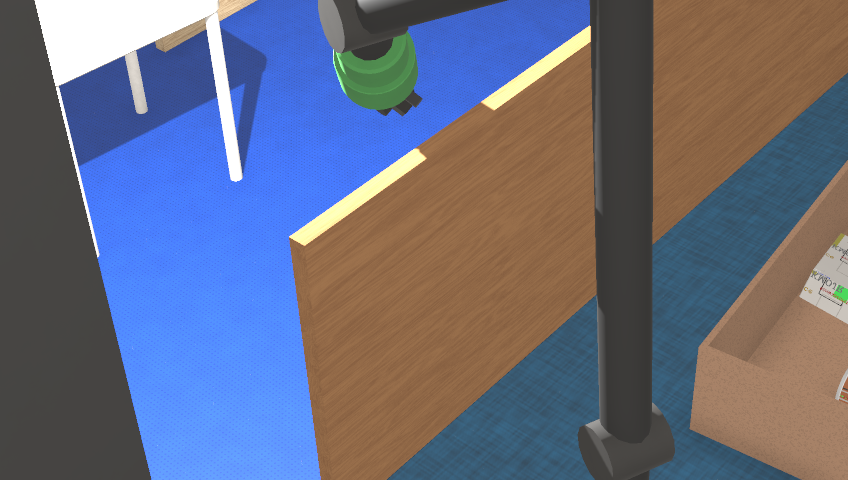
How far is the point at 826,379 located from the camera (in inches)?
61.95

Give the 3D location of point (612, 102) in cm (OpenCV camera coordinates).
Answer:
(14.0, -10.2, 107.0)

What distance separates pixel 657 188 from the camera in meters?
1.816

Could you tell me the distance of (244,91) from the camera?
11.550ft

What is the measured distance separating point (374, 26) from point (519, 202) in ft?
1.167

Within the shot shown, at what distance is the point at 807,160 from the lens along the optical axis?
188.2 centimetres

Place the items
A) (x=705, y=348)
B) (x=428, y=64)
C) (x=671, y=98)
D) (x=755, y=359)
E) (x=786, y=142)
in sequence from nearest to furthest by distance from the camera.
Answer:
(x=705, y=348)
(x=755, y=359)
(x=671, y=98)
(x=786, y=142)
(x=428, y=64)

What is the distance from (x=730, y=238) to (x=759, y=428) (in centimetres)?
36.0

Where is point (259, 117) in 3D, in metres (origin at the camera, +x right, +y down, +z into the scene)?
(-0.391, -0.291, 3.432)

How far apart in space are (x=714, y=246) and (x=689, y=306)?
0.115 metres

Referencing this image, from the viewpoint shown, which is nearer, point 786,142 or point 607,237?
point 607,237

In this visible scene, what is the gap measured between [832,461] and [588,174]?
431mm

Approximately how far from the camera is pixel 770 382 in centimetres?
142.1

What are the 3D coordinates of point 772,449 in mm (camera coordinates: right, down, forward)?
(355, 213, 1472)

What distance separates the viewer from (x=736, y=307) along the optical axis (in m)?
1.496

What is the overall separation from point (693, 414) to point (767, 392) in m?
0.106

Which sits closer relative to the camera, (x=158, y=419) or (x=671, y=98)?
(x=671, y=98)

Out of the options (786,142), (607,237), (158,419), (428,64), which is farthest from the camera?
(428,64)

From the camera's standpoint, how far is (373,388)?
4.881 ft

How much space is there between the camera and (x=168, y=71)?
11.824 feet

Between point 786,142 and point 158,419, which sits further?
point 158,419

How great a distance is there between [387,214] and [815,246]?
22.39 inches

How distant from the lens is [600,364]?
123.0 cm
